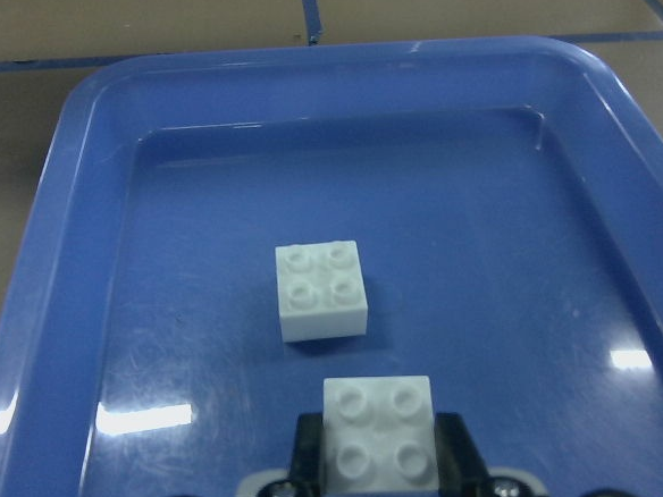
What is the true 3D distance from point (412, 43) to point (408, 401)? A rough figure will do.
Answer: Roughly 196 millimeters in a straight line.
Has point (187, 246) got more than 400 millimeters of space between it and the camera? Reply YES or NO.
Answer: NO
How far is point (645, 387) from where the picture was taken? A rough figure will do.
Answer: It's roughly 193 millimeters from the lens.
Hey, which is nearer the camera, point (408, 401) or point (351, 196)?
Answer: Point (408, 401), by the look of it.
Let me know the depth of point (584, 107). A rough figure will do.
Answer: Maybe 262 millimeters.
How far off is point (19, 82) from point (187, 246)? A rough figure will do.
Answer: Looks like 170 millimeters.
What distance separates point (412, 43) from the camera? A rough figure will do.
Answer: Around 277 millimeters.
